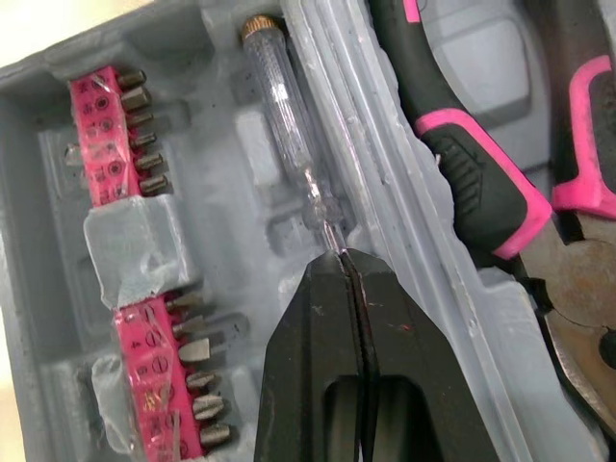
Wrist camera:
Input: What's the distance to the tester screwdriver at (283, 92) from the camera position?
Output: 116 millimeters
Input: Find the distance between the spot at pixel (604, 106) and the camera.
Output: 95 millimeters
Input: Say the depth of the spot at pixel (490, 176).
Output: 97 millimeters
